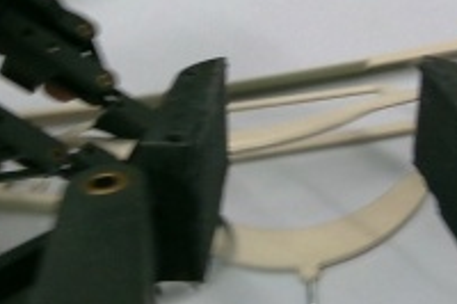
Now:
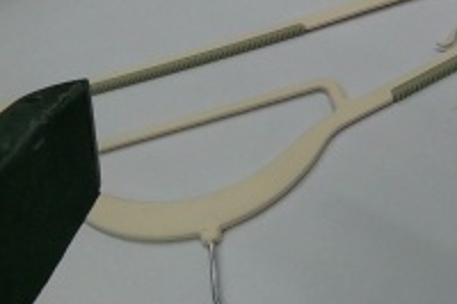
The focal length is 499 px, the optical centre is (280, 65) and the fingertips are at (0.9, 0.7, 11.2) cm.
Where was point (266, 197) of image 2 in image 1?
[365, 240]
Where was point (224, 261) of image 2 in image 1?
[321, 299]
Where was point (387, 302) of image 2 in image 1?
out of view
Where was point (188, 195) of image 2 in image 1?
[286, 225]
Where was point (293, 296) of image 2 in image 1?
out of view
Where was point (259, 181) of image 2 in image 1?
[358, 221]
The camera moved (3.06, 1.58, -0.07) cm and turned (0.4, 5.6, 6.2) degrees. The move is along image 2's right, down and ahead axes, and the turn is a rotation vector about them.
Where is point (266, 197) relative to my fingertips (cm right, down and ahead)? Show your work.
In image 1: (365, 240)
Lens distortion: small
Without the rotation = (365, 240) rotated by (-0.4, -5.6, -6.2) degrees = (334, 234)
Shift in x = 334 - 266 = 68 px
Pixels from centre = 334 - 280 = 54 px
Depth = (focal length * move right - pixels from centre * move ahead) / shift = (499 * 3.06 - 54 * (-0.07)) / 68 = (1526.94 - (-3.78)) / 68 = 1530.72 / 68 = 22.5 cm
Right of the camera = (x - centre x) * depth / focal length = (266 - 280) * 22.5 / 499 = -0.6 cm
Down from the camera = (y - centre y) * depth / focal length = (197 - 65) * 22.5 / 499 = 6.0 cm
Offset = (right, down, depth) - fingertips = (-0.6, 6.0, 22.5) - (0.9, 0.7, 11.2) = (-1.5, 5.3, 11.3) cm
Is that point where the fingertips would close? no
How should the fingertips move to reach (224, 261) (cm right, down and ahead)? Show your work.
In image 1: (321, 299)
Lens distortion: small
Without the rotation = (321, 299) rotated by (-0.4, -5.6, -6.2) degrees = (297, 299)
Shift in x = 297 - 224 = 73 px
Pixels from centre = 297 - 280 = 17 px
Depth = (focal length * move right - pixels from centre * move ahead) / shift = (499 * 3.06 - 17 * (-0.07)) / 73 = (1526.94 - (-1.19)) / 73 = 1528.13 / 73 = 20.9 cm
Right of the camera = (x - centre x) * depth / focal length = (224 - 280) * 20.9 / 499 = -2.3 cm
Down from the camera = (y - centre y) * depth / focal length = (261 - 65) * 20.9 / 499 = 8.2 cm
Offset = (right, down, depth) - fingertips = (-2.3, 8.2, 20.9) - (0.9, 0.7, 11.2) = (-3.2, 7.5, 9.7) cm
Is that point where the fingertips would close? no
